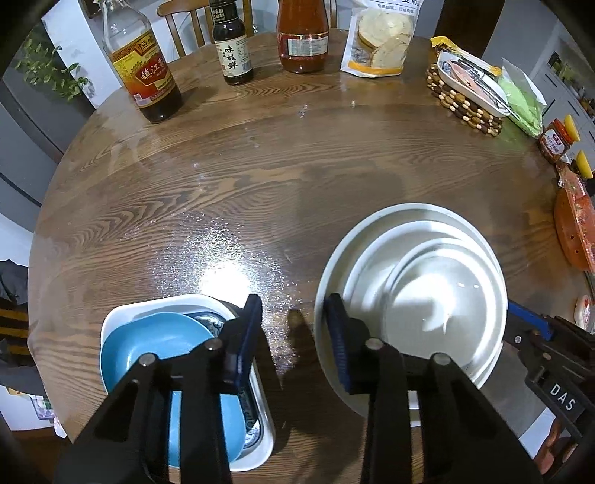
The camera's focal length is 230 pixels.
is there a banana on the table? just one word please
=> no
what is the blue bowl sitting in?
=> the blue bowl is sitting in a white rectangular tray.
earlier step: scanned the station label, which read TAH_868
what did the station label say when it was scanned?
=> the station label said TAH_868.
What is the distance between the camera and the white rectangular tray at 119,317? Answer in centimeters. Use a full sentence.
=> The camera is 14 cm from the white rectangular tray at 119,317.
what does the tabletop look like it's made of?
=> the tabletop looks like it's made of wood.
